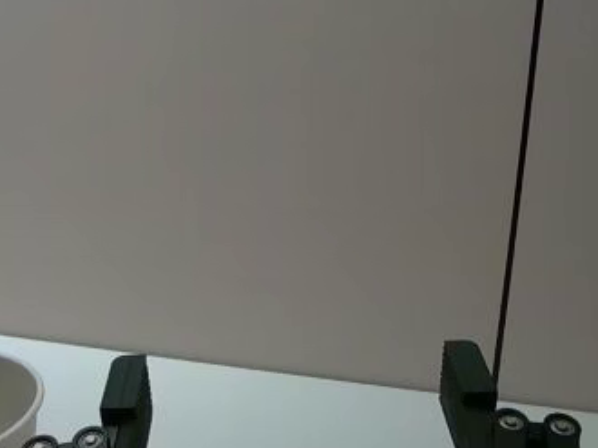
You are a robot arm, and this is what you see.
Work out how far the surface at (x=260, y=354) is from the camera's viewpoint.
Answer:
The surface at (x=260, y=354) sits about 54.1 centimetres away.
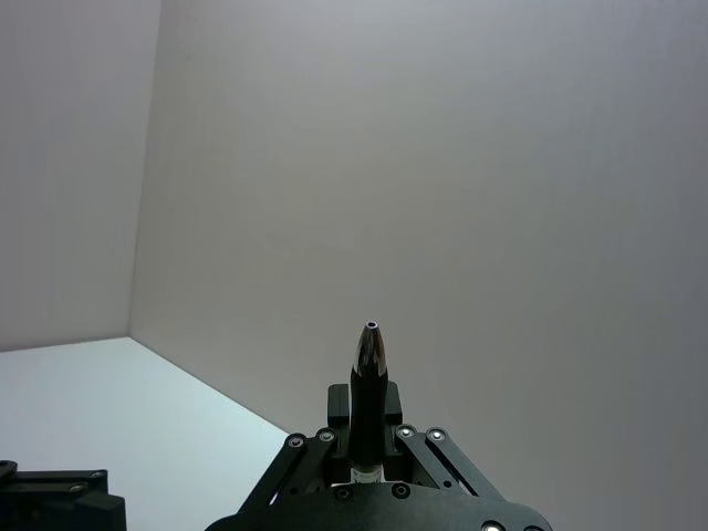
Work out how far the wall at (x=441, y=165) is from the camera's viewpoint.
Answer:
The wall at (x=441, y=165) sits about 46.1 centimetres away.
